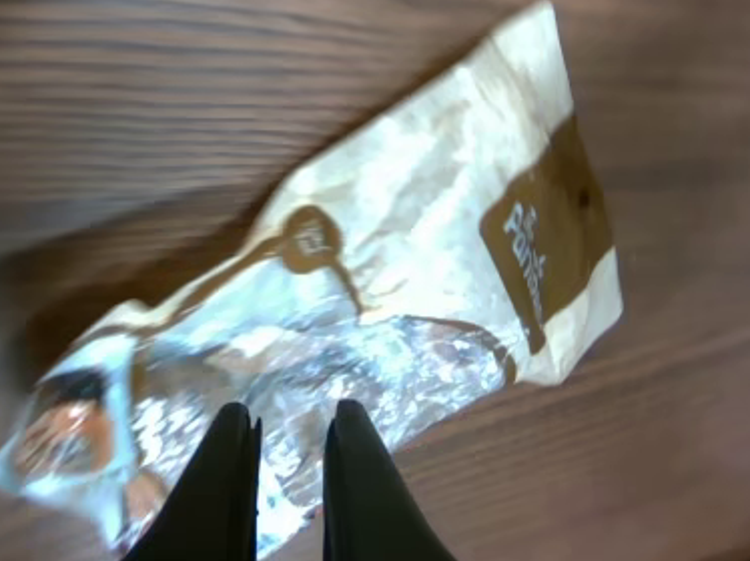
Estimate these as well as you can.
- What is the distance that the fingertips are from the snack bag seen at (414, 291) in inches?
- ~5.1 inches
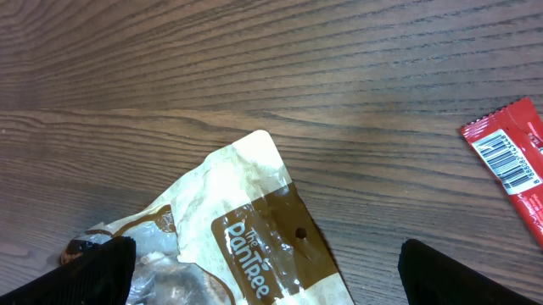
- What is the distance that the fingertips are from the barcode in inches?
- ~5.6 inches
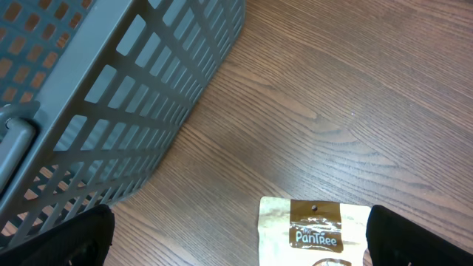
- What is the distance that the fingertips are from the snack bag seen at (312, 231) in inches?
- ~11.4 inches
